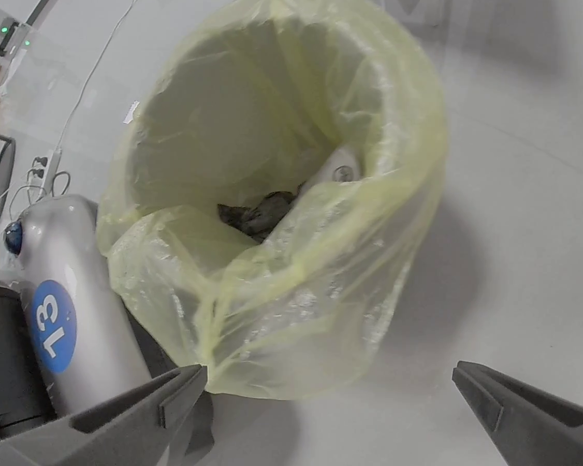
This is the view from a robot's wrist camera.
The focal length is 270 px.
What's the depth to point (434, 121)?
13.2 centimeters
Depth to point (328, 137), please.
29.1 centimeters
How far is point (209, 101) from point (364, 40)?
15.2 centimeters
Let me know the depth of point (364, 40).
14.6 centimeters
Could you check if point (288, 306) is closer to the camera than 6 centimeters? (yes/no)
no
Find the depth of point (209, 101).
23.6 centimeters
